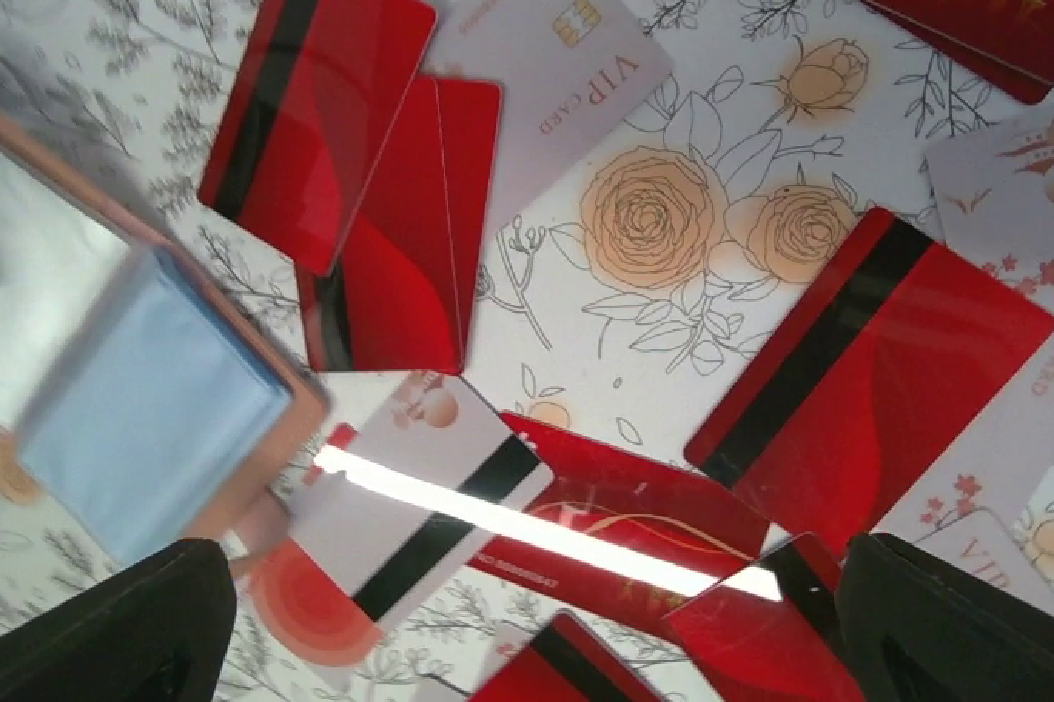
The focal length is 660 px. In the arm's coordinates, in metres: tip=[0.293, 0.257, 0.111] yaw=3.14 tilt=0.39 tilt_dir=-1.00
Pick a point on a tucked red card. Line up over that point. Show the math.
Tucked red card: at (627, 501)
Spot straight below the gripper: (623, 413)
Offset right in the picture ≈ 0.001 m
Offset up in the picture ≈ -0.027 m
Picture right, in the arm's axes = (cos(yaw), sin(yaw)) = (cos(3.14), sin(3.14)) = (-1.000, 0.002)
Picture up, in the arm's axes = (-sin(yaw), cos(yaw)) = (-0.002, -1.000)
Move = offset right × picture right + offset up × picture up = 0.001 × (-1.000, 0.002) + (-0.027) × (-0.002, -1.000) = (-0.001, 0.027) m
Target = tip + move = (0.293, 0.257) + (-0.001, 0.027) = (0.292, 0.284) m
Distance to move = √((-0.001)² + 0.027²) = 0.027 m
Lined up to begin with (within 0.02 m)? 0.027 ≥ 0.02, so no
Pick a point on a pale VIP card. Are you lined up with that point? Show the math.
Pale VIP card: at (541, 33)
Spot straight below the gripper: (623, 413)
Offset right in the picture ≈ -0.021 m
Offset up in the picture ≈ 0.107 m
Picture right, in the arm's axes = (cos(yaw), sin(yaw)) = (cos(3.14), sin(3.14)) = (-1.000, 0.002)
Picture up, in the arm's axes = (-sin(yaw), cos(yaw)) = (-0.002, -1.000)
Move = offset right × picture right + offset up × picture up = -0.021 × (-1.000, 0.002) + 0.107 × (-0.002, -1.000) = (0.021, -0.107) m
Target = tip + move = (0.293, 0.257) + (0.021, -0.107) = (0.314, 0.150) m
Distance to move = √(0.021² + (-0.107)²) = 0.109 m
Lined up (within 0.02 m)? 0.109 ≥ 0.02, so no
